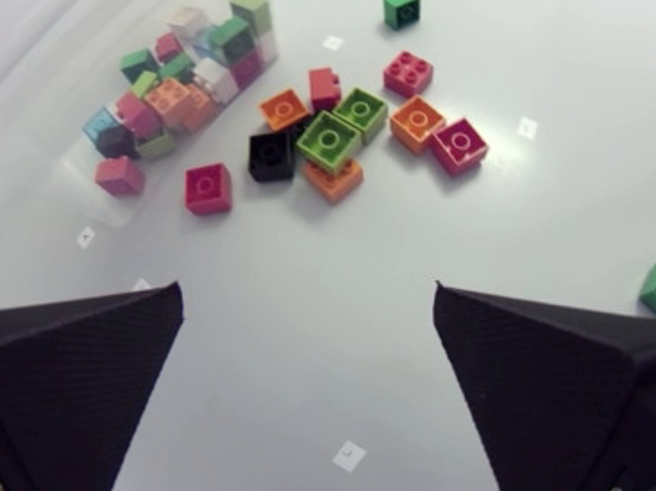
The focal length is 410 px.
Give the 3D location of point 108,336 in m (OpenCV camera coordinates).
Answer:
(-0.042, 0.019, 0.068)

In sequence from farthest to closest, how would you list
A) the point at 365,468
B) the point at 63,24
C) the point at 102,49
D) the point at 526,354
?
1. the point at 63,24
2. the point at 365,468
3. the point at 102,49
4. the point at 526,354

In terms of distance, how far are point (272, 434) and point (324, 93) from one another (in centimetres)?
25.2

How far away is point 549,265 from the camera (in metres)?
0.264

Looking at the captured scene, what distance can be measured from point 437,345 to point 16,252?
39.9cm

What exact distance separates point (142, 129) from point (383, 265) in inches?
7.96

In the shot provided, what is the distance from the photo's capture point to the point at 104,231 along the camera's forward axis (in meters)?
0.320

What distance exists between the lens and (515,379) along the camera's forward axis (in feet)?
0.230

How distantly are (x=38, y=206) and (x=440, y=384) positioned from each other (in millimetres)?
404

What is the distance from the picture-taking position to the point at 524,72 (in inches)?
12.40

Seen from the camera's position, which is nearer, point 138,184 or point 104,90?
point 104,90

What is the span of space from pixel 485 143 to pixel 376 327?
0.153 m

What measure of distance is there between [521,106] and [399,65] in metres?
0.112

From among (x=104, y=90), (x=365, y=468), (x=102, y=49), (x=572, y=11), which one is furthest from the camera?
(x=572, y=11)

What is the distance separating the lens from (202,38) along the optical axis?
26.1 centimetres

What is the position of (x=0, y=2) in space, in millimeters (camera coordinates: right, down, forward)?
(-281, -197, 213)

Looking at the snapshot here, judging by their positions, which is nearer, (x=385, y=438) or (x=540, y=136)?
(x=385, y=438)

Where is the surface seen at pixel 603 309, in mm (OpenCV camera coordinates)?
(202, 54, 247)

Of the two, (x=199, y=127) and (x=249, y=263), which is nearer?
(x=249, y=263)

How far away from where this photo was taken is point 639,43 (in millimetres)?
310

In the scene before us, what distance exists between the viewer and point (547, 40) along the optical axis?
324 mm

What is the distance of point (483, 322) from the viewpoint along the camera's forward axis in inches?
3.31

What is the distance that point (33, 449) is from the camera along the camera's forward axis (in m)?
0.045
